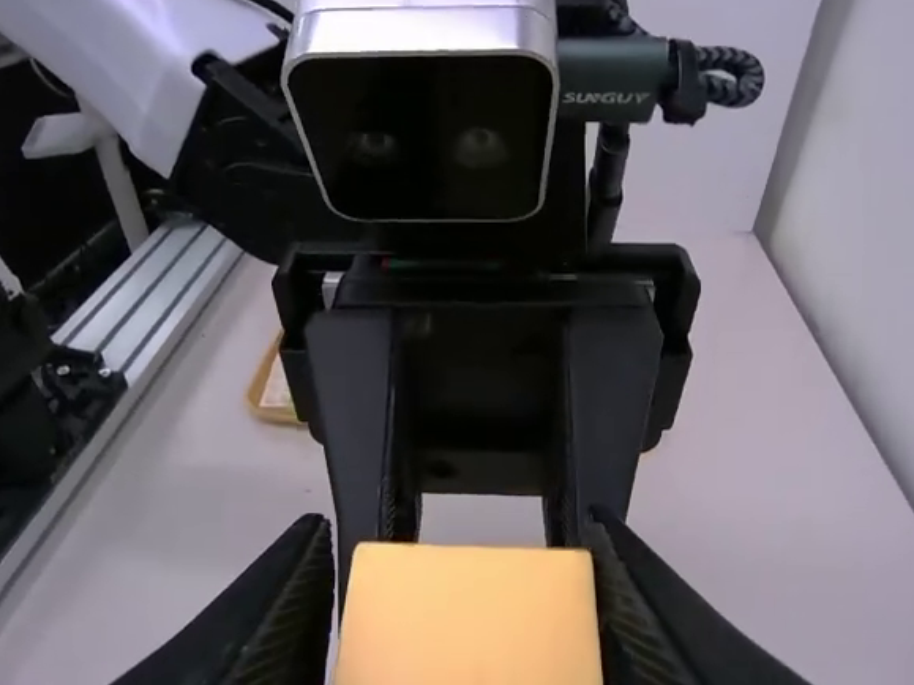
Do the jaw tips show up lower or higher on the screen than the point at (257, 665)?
higher
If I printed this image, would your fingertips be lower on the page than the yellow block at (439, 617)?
no
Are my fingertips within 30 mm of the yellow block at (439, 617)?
yes
